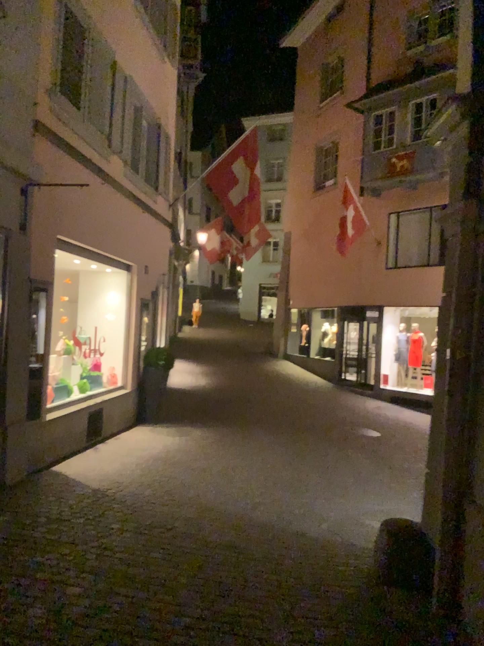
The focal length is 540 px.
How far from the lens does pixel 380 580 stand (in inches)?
147

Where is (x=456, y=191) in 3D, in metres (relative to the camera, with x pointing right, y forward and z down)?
(1.53, 3.86, -0.88)

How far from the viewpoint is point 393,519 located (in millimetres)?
3961

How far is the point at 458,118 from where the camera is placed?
379 cm

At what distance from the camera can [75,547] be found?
12.8 feet

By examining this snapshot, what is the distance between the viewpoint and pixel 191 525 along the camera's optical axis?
466 centimetres

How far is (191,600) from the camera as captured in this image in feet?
11.0

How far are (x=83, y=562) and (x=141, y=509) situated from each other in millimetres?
1201

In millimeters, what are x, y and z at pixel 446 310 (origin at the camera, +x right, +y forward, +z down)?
(1374, 3621, -37)

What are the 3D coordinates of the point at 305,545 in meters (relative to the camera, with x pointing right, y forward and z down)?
(0.53, 4.48, 1.90)

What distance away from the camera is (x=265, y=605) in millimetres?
3410

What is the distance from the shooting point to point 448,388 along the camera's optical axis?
3.50 metres

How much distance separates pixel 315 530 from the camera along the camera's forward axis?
4.78m

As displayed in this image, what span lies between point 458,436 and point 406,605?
113 cm
